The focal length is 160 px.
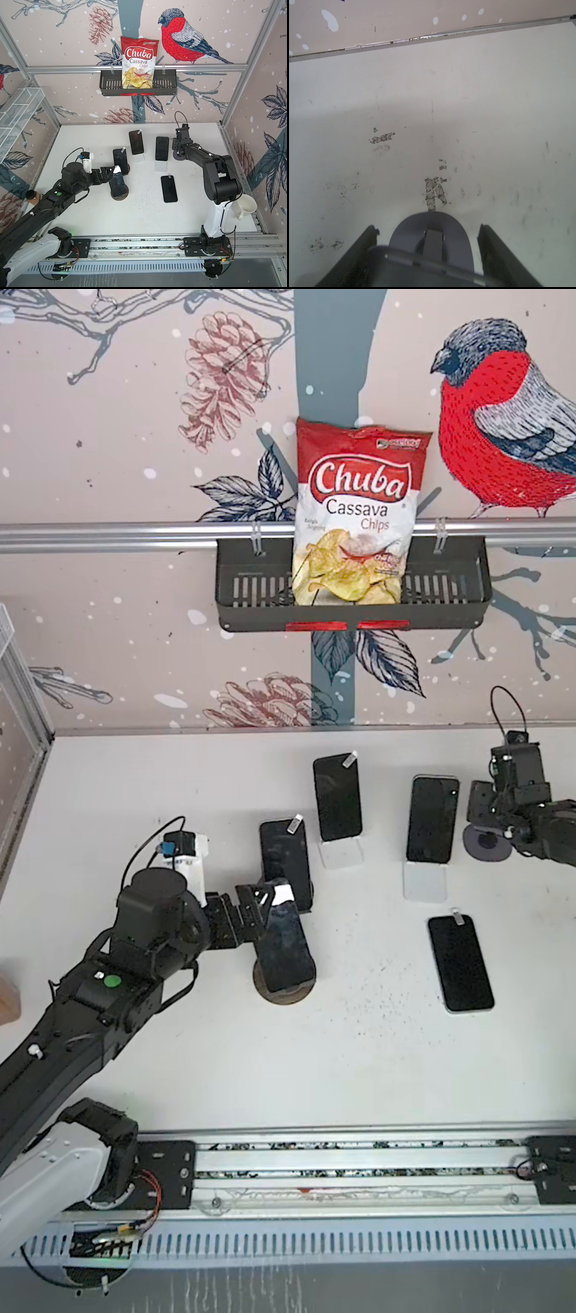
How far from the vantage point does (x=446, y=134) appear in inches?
8.05

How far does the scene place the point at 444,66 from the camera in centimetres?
24.3

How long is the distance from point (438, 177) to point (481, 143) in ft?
0.220

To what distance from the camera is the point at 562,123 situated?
0.212 metres

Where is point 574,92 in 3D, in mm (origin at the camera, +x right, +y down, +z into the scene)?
(199, -67, 230)

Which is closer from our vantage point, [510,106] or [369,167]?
[369,167]

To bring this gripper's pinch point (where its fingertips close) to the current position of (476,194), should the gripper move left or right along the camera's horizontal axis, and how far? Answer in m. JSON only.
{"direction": "right", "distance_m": 0.050}

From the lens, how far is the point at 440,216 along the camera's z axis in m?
0.169

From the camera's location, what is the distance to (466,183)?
0.605 feet

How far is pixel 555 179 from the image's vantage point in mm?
187

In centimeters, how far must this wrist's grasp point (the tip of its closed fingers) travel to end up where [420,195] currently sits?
8.4

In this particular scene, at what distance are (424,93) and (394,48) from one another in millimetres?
93

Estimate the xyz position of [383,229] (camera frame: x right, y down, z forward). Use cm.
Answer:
(-5.1, 8.3, 16.6)

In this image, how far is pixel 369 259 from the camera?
0.226 ft

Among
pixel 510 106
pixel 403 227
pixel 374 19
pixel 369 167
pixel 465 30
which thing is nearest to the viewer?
pixel 403 227

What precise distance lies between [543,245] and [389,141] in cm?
19.4

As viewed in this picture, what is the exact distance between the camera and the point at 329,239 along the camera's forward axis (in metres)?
0.162

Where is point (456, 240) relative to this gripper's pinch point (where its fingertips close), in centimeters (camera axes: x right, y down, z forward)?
(2.5, 4.0, 6.6)

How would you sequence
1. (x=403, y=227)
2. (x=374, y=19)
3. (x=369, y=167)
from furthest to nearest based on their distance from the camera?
(x=374, y=19) → (x=369, y=167) → (x=403, y=227)

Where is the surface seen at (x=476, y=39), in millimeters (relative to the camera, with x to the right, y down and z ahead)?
(72, -158, 264)

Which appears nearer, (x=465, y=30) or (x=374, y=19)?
(x=374, y=19)

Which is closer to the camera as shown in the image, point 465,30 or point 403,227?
point 403,227

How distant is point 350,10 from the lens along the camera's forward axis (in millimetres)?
235

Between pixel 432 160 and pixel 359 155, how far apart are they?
0.089 metres

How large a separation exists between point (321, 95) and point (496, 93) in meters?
0.244

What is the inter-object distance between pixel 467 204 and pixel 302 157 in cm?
20.0

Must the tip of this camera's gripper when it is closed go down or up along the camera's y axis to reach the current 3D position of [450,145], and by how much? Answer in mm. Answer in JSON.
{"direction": "up", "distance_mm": 48}
